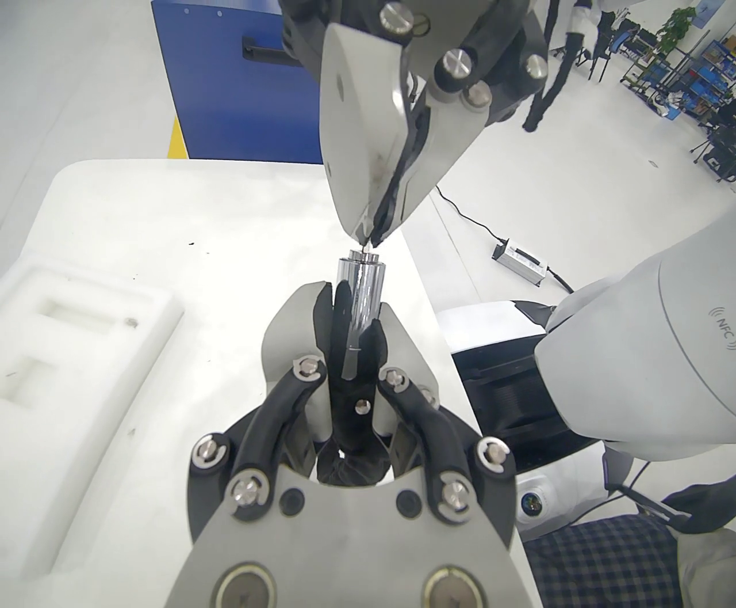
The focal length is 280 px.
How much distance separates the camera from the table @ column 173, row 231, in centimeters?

about 42.4 cm

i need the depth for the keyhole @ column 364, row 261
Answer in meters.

about 0.104 m

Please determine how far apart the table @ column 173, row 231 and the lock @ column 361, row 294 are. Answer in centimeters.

about 44.5 cm

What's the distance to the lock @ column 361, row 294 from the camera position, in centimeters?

about 10.3 cm

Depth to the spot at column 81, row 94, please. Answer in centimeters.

about 142.3 cm

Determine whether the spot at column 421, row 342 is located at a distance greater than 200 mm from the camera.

yes

